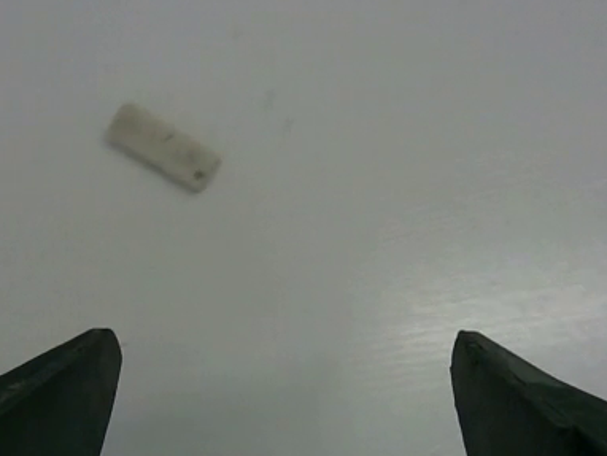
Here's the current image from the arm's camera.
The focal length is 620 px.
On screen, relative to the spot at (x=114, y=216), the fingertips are lower.
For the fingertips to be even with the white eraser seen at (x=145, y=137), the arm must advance 158mm.
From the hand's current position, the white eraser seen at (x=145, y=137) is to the left.
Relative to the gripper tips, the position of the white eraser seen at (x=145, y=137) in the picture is higher.
